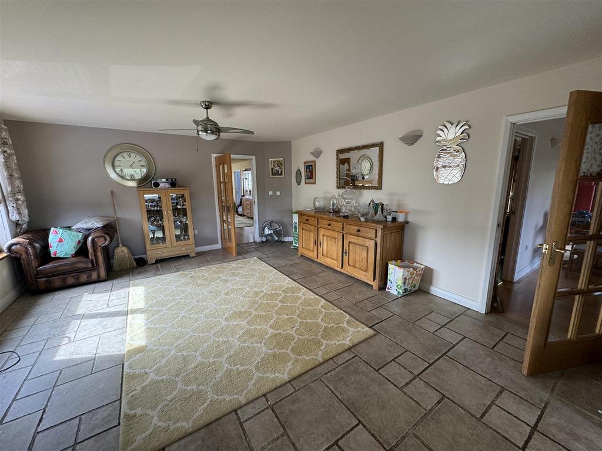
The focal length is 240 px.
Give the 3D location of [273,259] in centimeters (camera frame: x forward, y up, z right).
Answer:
(453, -64, -53)

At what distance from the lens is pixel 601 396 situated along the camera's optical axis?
5.39ft

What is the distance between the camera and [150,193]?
4211 mm

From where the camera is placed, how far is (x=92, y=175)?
399cm

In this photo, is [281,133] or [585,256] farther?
[281,133]

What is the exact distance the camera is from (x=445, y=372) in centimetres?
187

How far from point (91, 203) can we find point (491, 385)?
563cm

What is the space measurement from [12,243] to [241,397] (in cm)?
359

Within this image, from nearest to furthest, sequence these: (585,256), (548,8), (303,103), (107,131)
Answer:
1. (548,8)
2. (585,256)
3. (303,103)
4. (107,131)

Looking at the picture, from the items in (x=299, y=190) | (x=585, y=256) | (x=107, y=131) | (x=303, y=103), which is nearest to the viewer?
(x=585, y=256)

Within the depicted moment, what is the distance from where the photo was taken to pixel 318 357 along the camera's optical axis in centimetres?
204

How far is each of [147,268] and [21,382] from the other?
8.12ft

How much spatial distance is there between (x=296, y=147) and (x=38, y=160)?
4324 mm

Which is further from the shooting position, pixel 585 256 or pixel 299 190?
pixel 299 190

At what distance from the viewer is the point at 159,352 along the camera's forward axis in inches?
83.4

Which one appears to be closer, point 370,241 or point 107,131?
point 370,241

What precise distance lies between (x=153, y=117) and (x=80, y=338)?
283 cm

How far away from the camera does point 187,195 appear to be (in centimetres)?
450

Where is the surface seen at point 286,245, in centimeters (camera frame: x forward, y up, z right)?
(554, -45, -33)

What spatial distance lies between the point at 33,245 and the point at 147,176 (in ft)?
6.15

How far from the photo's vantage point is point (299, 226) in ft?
14.9

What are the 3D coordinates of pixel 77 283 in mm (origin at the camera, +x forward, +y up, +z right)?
(3402, -829, -3171)

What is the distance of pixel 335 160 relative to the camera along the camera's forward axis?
4383 millimetres
